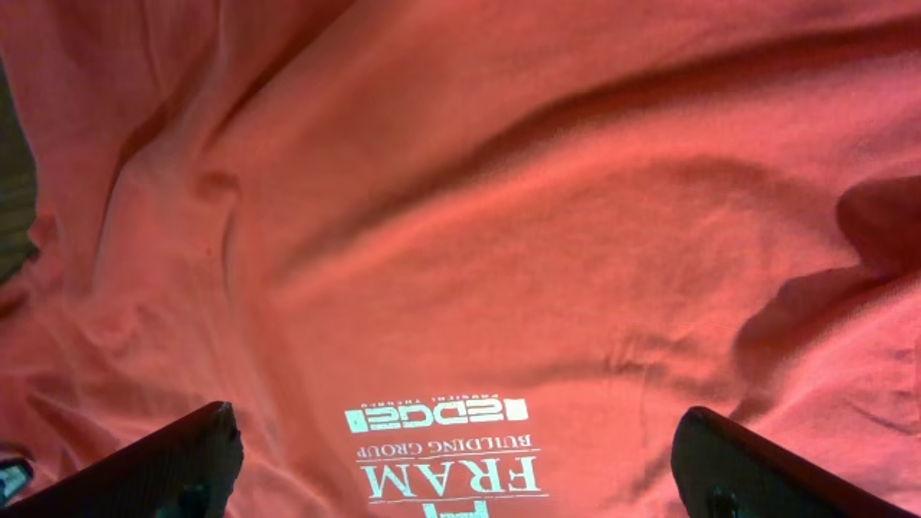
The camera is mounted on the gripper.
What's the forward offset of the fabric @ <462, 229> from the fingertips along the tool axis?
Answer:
About 125 millimetres
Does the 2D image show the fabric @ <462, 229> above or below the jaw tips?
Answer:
Above
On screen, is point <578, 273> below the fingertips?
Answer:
No
